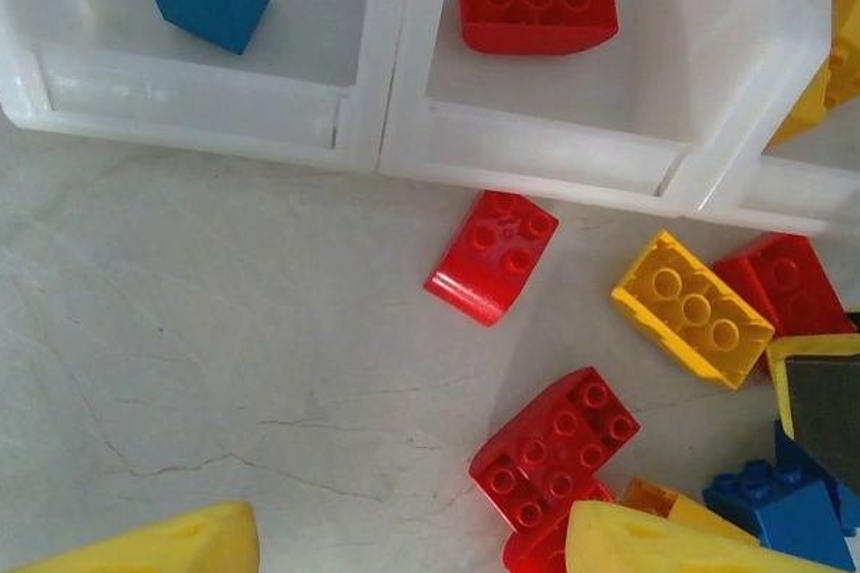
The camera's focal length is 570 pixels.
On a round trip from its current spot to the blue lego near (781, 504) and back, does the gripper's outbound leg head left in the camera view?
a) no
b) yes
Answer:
a) no
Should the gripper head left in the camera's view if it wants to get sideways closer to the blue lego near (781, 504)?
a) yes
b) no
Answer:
b) no
